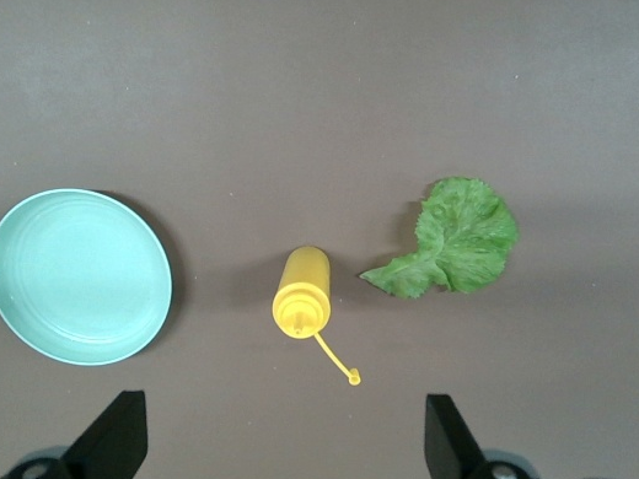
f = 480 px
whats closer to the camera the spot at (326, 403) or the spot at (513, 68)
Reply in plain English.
The spot at (513, 68) is closest.
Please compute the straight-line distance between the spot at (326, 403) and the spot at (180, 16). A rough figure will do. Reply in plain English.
I'd say 45 cm.
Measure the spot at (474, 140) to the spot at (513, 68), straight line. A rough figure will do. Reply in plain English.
roughly 8 cm
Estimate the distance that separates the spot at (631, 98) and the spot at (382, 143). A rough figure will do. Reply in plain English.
Roughly 25 cm.
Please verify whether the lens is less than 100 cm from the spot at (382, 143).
yes
